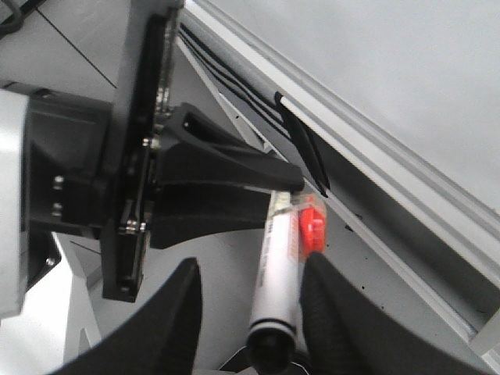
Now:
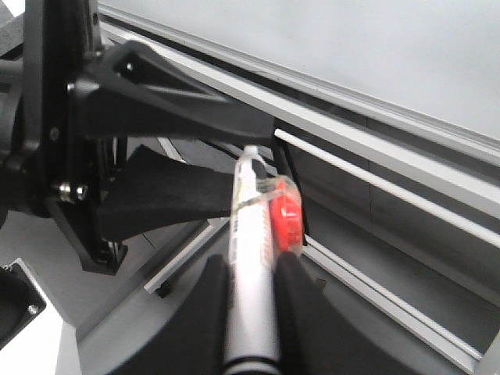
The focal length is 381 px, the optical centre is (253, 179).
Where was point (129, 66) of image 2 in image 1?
moved
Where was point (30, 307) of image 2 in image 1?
[48, 260]
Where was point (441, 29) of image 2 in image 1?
[390, 61]
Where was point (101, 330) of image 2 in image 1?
hidden
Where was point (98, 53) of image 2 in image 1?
moved
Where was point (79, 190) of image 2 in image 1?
moved
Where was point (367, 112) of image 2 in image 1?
[341, 114]
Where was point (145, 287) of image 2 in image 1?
hidden
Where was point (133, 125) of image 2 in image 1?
moved
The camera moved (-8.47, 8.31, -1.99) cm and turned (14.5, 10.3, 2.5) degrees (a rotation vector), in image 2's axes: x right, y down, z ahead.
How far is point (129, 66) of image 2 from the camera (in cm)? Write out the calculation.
In image 1: it moved, so can't triangulate
Depth ≈ 15.6 cm
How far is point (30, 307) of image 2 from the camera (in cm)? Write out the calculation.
In image 1: (48, 260)
Lens distortion: small
Corrected for the turn = (48, 260) rotated by (-14.5, -10.3, -2.5) degrees = (-73, 402)
Parallax in x = -73 - 30 = -103 px
Pixels from centre = -73 - 253 = -326 px
Depth = (focal length * move right - pixels from centre * move ahead) / parallax = (381 * (-8.47) - (-326) * (-1.99)) / (-103) = (-3227.07 - 648.74) / (-103) = -3875.81 / (-103) = 37.6 cm
